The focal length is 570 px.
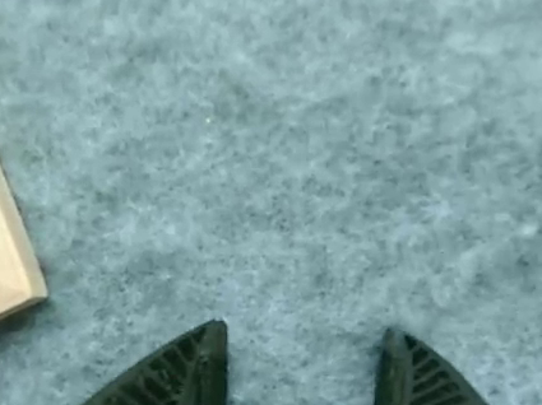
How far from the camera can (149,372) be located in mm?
98

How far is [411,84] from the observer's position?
0.413 feet

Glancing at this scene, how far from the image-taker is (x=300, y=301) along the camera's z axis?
12.2 cm

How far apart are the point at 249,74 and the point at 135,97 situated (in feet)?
0.084

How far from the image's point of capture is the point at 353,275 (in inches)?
4.81

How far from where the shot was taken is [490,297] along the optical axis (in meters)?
0.121

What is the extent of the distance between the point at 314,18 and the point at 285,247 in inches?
1.99

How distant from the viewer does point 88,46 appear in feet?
0.425

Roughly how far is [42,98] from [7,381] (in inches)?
2.45

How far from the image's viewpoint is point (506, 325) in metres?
0.120

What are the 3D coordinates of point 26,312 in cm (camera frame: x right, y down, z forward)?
(-5.3, 2.4, 12.4)

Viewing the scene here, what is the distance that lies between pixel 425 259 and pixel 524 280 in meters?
0.021

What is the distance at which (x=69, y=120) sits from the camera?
128 mm

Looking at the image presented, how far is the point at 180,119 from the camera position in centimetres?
12.7

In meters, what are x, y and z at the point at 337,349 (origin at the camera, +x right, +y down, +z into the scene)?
(0.014, 0.031, 0.121)

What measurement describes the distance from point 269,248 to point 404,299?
0.031 meters

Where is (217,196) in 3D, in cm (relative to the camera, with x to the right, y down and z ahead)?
(-1.2, -0.1, 12.5)
